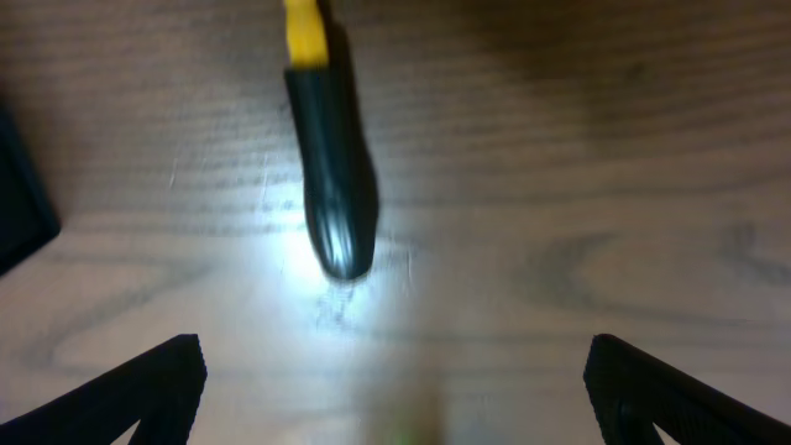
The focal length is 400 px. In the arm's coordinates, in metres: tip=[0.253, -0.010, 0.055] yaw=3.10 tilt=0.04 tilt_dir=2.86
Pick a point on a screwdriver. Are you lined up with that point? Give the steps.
Screwdriver: at (341, 236)
Spot straight below the gripper: (385, 234)
Gap right in the image ≈ -0.015 m
Gap up in the image ≈ 0.010 m
Image right, in the arm's axes = (cos(yaw), sin(yaw)) = (cos(3.10), sin(3.10)) = (-0.999, 0.042)
Image up, in the arm's axes = (-sin(yaw), cos(yaw)) = (-0.042, -0.999)
Move = gap right × image right + gap up × image up = -0.015 × (-0.999, 0.042) + 0.010 × (-0.042, -0.999) = (0.015, -0.011) m
Target = tip + move = (0.253, -0.010) + (0.015, -0.011) = (0.268, -0.021) m
Distance to move = √(0.015² + (-0.011)²) = 0.019 m
Lined up (within 0.02 m)? 0.019 < 0.02, so yes
